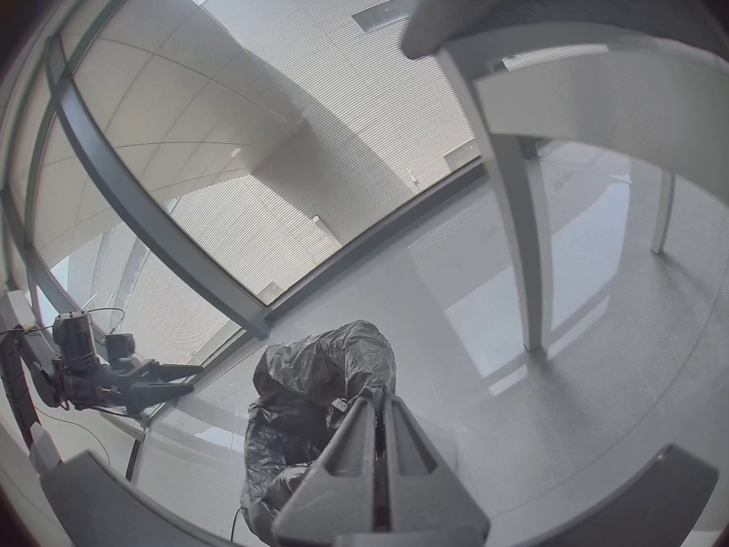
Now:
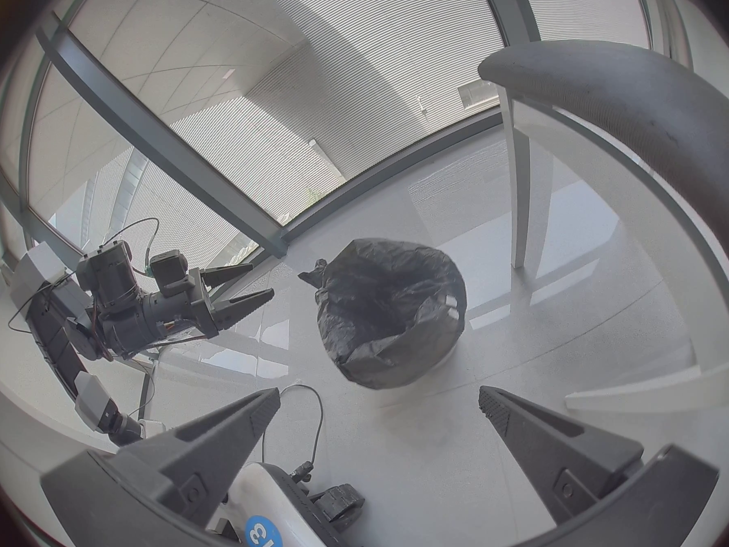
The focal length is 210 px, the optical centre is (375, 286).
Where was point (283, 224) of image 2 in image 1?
[268, 304]
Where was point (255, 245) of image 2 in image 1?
[238, 327]
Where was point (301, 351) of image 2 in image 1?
hidden
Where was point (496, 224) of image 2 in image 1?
[497, 285]
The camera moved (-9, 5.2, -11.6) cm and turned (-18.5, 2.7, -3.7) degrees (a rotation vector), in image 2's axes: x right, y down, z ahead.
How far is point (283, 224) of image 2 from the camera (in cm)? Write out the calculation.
Match in image 1: (268, 304)
Lens distortion: too large to triangulate
Estimated depth: about 99.4 cm
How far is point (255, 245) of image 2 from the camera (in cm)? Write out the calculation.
Match in image 1: (238, 327)
Lens distortion: too large to triangulate
Estimated depth: about 100.8 cm
